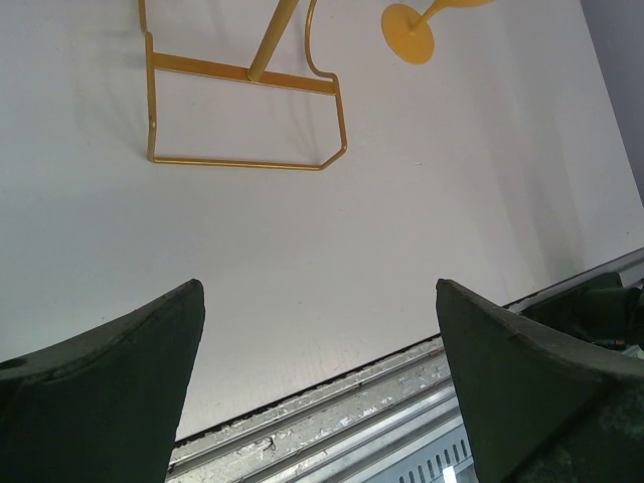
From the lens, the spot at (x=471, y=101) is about 48.1 cm away.
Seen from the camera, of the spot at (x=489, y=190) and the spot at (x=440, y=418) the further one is the spot at (x=489, y=190).
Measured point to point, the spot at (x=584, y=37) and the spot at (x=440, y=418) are 65.3 cm apart.
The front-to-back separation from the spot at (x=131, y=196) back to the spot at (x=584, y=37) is 35.0 cm.
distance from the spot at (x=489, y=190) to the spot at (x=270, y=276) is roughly 29.5 cm
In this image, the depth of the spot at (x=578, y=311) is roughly 47.3 cm.
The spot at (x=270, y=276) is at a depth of 32.7 cm.
